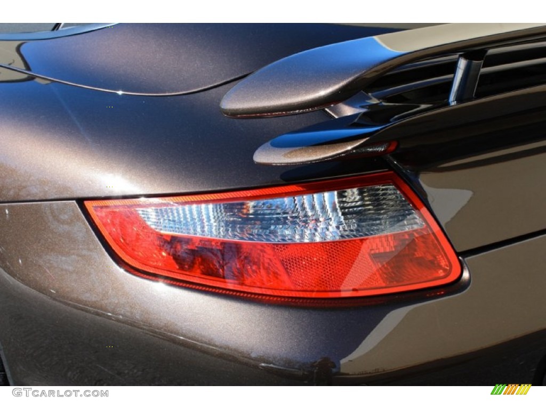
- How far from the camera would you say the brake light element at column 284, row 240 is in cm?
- 113.2cm
